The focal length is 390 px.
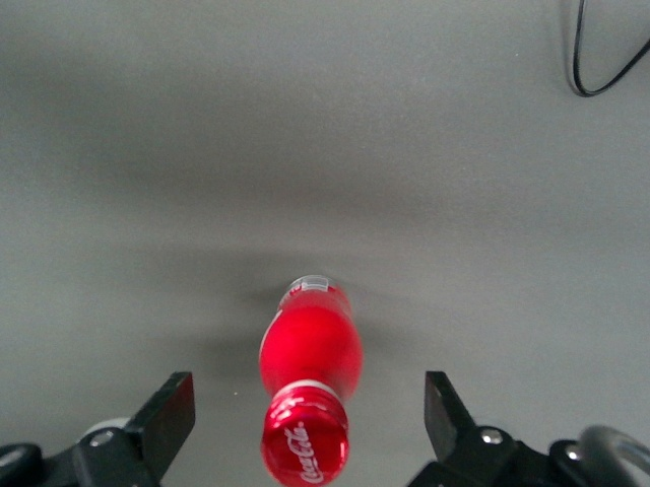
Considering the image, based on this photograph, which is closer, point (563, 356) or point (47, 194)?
point (47, 194)

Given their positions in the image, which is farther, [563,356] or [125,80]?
[563,356]

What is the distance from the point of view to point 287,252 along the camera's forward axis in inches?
11.47

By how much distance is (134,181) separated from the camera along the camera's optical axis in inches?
11.14

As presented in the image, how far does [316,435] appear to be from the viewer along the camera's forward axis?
11.6cm

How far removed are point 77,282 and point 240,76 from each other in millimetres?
193

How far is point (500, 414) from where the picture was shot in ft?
1.006

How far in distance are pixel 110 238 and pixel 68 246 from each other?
3.1 centimetres

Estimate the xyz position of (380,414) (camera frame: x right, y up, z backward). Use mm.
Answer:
(39, -132, -302)

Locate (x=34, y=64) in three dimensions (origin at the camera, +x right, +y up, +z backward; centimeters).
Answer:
(-20.8, 12.7, -27.4)

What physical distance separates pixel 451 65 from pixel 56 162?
0.295 metres

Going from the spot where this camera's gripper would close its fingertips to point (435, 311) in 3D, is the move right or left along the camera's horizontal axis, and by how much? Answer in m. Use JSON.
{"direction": "right", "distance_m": 0.090}

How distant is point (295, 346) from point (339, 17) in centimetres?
23.6

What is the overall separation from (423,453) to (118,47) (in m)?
0.379

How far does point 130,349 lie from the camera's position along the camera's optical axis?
0.292 meters

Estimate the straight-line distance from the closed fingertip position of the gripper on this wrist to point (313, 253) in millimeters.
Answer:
145

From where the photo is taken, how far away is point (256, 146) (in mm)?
284

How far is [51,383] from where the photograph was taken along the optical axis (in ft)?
0.955

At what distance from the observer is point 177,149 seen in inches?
11.12

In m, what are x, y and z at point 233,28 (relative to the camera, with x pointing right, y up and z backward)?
(-0.069, 0.154, -0.277)

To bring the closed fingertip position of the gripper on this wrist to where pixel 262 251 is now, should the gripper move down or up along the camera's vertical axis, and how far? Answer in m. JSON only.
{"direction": "up", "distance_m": 0.048}

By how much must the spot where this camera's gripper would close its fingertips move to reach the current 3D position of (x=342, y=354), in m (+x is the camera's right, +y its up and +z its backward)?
(0.015, 0.005, -0.015)

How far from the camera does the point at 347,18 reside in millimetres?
279

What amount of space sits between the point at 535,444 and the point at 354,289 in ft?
0.635
